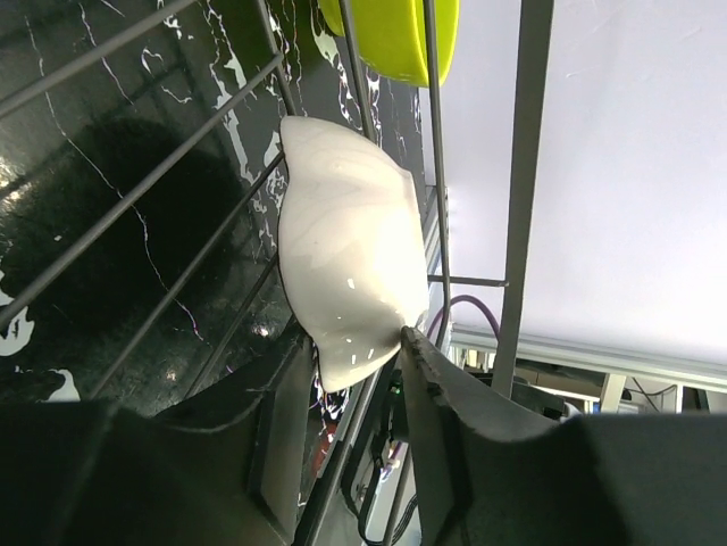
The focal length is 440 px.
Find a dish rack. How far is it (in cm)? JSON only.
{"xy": [526, 97], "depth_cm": 16.2}
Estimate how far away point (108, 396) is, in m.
0.138
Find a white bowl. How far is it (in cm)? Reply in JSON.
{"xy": [349, 233], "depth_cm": 12.6}
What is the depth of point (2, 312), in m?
0.107
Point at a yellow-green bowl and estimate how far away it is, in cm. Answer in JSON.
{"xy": [390, 25], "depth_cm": 20.3}
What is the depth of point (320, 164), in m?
0.135
